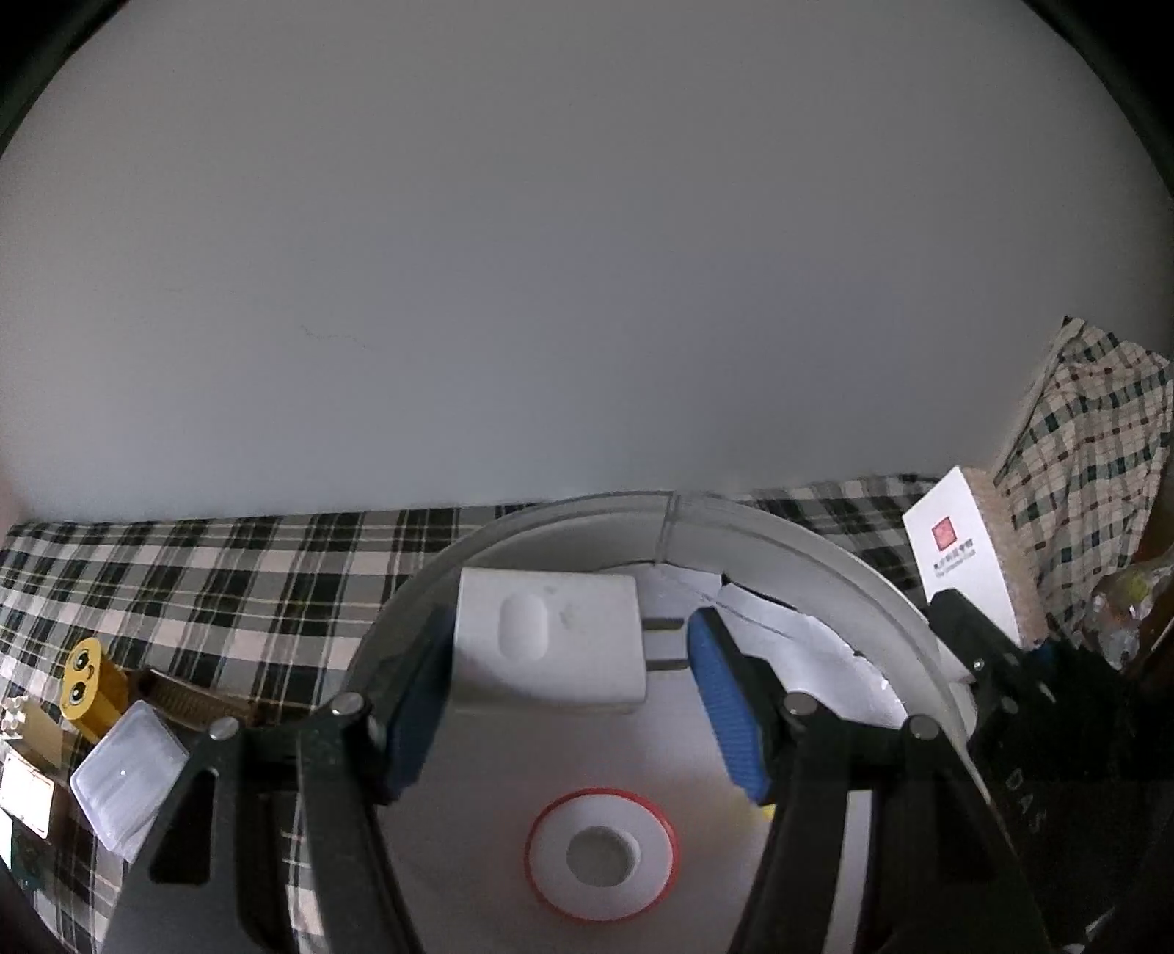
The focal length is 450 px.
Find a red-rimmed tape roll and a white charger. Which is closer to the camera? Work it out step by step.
Red-rimmed tape roll: pixel (602, 852), depth ≈ 12.4 cm
White charger: pixel (551, 643), depth ≈ 10.3 cm
Comparison: 10.3 < 12.4
Closer: white charger
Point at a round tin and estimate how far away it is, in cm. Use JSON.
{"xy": [808, 547], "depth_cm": 22.0}
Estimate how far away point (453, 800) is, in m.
0.147
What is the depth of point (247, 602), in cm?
22.4
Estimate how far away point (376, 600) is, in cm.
24.3
